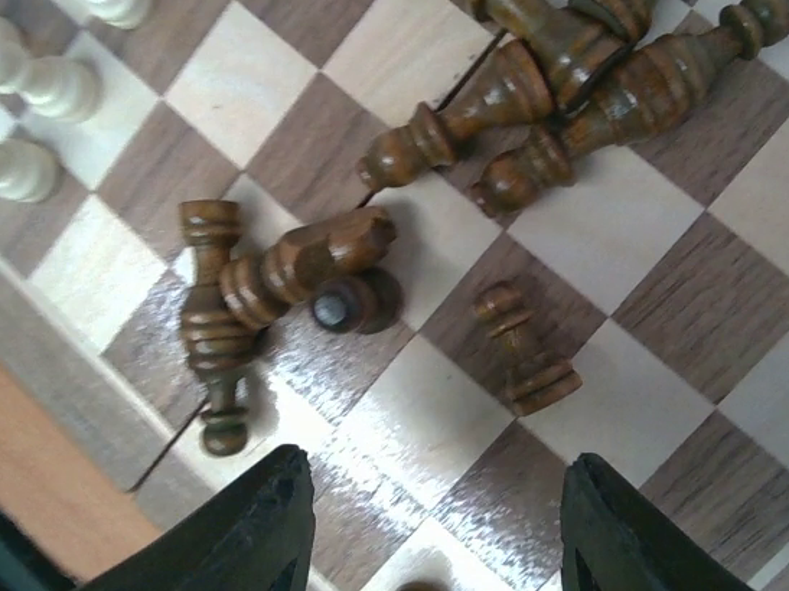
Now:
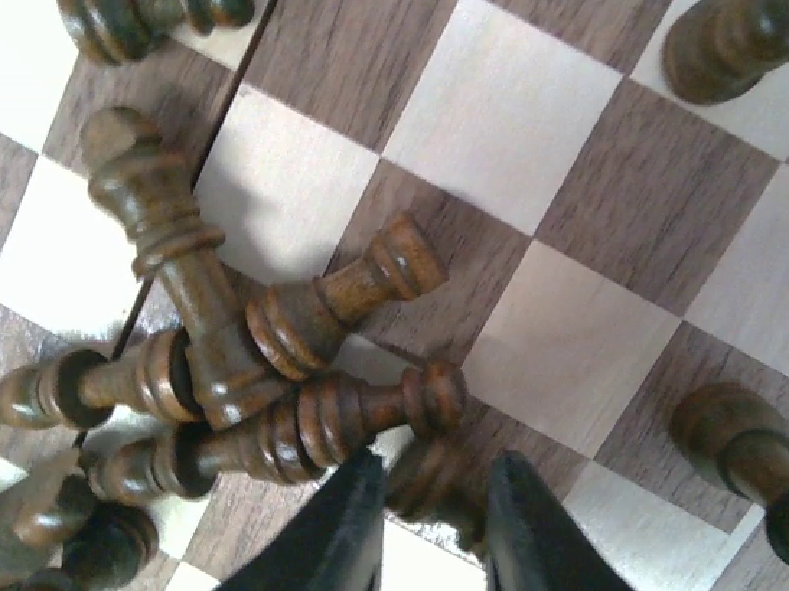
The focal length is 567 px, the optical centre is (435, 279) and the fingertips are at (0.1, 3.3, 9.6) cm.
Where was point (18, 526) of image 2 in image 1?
[332, 244]
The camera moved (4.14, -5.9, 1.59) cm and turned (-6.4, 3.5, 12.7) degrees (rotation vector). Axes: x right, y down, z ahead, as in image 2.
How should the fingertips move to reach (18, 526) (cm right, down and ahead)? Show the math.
Same point in image 1: (332, 244)
Lens distortion: small
Without the rotation = (332, 244) rotated by (6.4, -3.5, -12.7) degrees = (282, 207)
Parallax in y = 207 - 526 = -319 px
Pixels from centre = 207 - 279 = -72 px
Depth = (focal length * move down - pixels from centre * move ahead) / parallax = (567 * (-5.9) - (-72) * 1.59) / (-319) = (-3345.3 - (-114.48)) / (-319) = -3230.82 / (-319) = 10.1 cm
Right of the camera = (x - centre x) * depth / focal length = (18 - 435) * 10.1 / 567 = -7.4 cm
Down from the camera = (y - centre y) * depth / focal length = (526 - 279) * 10.1 / 567 = 4.4 cm
From the fingertips = (right, down, depth) - fingertips = (-7.4, 4.4, 10.1) - (0.1, 3.3, 9.6) = (-7.5, 1.1, 0.5) cm
Would the fingertips close on that exact spot? no
